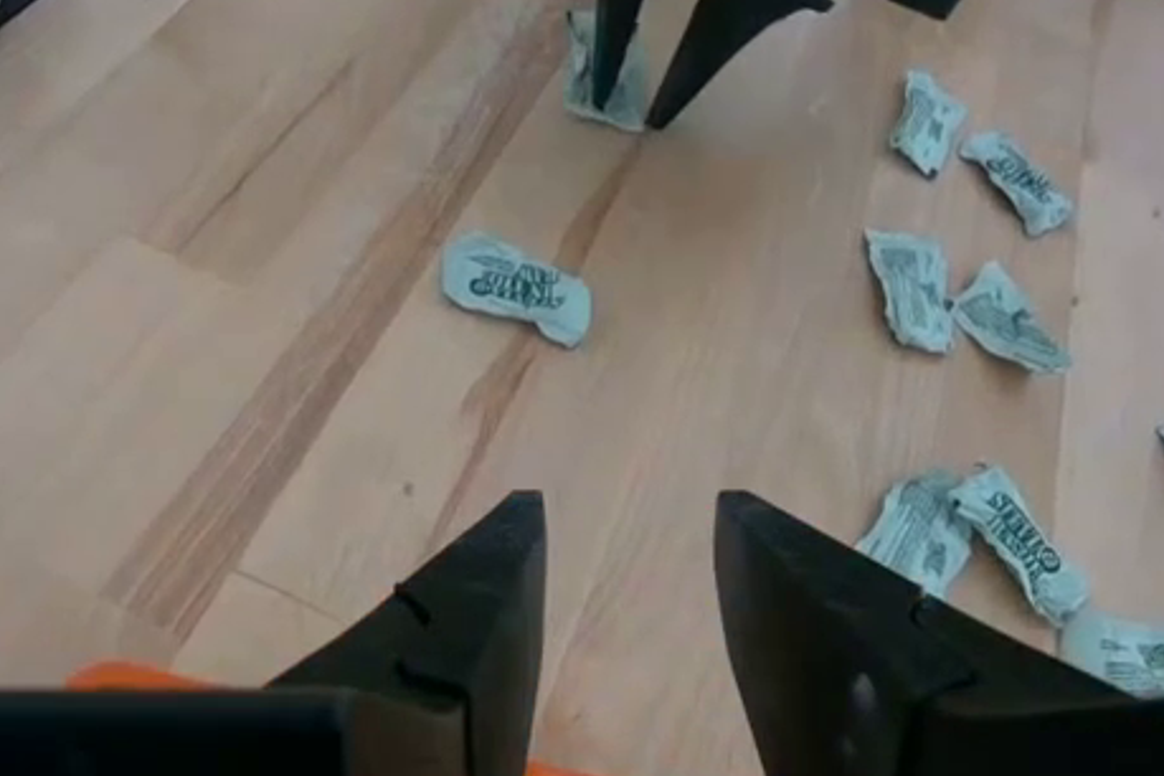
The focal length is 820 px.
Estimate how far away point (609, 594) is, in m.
0.24
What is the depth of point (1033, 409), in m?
0.30
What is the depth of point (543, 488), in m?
0.25
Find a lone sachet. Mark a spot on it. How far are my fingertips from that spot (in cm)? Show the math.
Where the fingertips would meet: pixel (627, 524), depth ≈ 10.9 cm
Lone sachet: pixel (521, 285), depth ≈ 28.5 cm
Forward = object depth - fingertip depth = 28.5 - 10.9 = 17.6 cm
Right of the fingertips ≈ -2.0 cm
Down from the fingertips ≈ -5.3 cm
Total distance = sqrt(forward^2 + right^2 + down^2) = sqrt(17.6^2 + (-2.0)^2 + (-5.3)^2) = 18.5 cm
